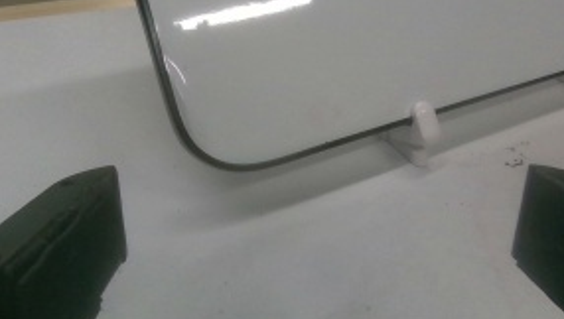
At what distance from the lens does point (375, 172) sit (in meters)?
0.229

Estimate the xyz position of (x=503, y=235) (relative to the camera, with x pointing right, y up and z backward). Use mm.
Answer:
(104, -36, -201)

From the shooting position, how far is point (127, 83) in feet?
0.918

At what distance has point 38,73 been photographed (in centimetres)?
28.2

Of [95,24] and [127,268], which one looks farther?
[95,24]

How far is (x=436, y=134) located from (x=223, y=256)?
4.88 inches

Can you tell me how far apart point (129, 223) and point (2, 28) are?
0.237 metres

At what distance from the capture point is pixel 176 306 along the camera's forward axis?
0.164m

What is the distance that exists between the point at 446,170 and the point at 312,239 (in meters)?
0.091

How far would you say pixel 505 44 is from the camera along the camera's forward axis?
0.810 feet

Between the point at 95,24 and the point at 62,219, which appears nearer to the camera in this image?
the point at 62,219

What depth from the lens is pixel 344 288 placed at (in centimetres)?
17.5

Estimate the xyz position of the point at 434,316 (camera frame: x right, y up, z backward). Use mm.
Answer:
(60, -61, -168)

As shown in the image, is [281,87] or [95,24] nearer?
[281,87]

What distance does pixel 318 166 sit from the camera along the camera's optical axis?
230 millimetres

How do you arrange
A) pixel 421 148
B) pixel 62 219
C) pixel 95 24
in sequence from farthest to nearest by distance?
pixel 95 24
pixel 421 148
pixel 62 219

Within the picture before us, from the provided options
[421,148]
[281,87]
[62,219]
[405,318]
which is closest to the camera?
[62,219]

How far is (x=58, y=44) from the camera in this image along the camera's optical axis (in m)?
0.312

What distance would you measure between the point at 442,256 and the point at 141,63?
0.231 meters

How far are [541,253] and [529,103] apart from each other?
0.245 metres

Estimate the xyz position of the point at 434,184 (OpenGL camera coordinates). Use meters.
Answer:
(0.080, -0.013, -0.225)

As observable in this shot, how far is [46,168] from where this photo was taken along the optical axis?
0.713 feet

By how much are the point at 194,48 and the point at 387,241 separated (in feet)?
0.395
